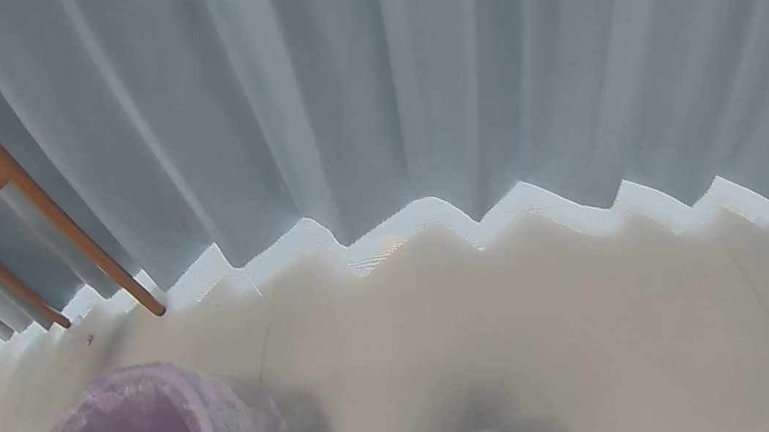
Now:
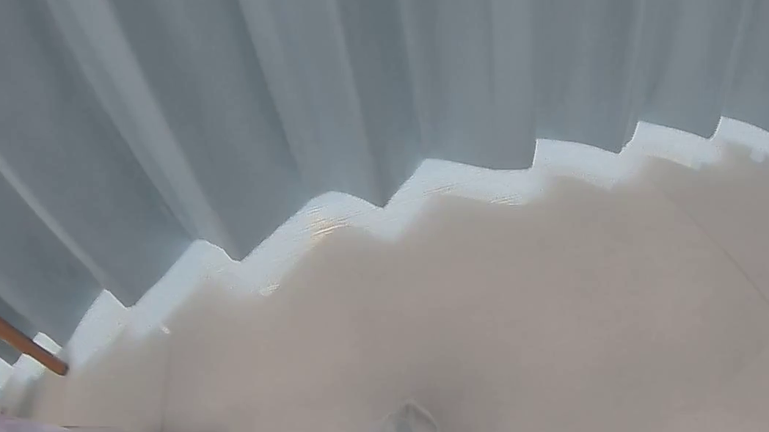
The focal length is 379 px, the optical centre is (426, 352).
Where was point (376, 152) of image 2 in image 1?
[482, 173]
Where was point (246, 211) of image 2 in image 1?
[361, 204]
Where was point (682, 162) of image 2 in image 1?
[749, 219]
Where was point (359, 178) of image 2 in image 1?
[462, 191]
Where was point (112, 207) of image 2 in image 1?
[237, 180]
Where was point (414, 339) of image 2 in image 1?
[492, 343]
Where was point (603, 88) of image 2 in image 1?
[690, 146]
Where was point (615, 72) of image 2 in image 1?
[703, 134]
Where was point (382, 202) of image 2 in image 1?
[479, 215]
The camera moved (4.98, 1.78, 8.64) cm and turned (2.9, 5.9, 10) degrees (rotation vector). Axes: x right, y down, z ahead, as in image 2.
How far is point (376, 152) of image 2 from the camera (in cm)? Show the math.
In image 1: (482, 173)
Lens distortion: too large to triangulate
Estimated depth ≈ 46.6 cm
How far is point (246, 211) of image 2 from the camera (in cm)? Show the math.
In image 1: (361, 204)
Lens distortion: too large to triangulate
Estimated depth ≈ 47.9 cm
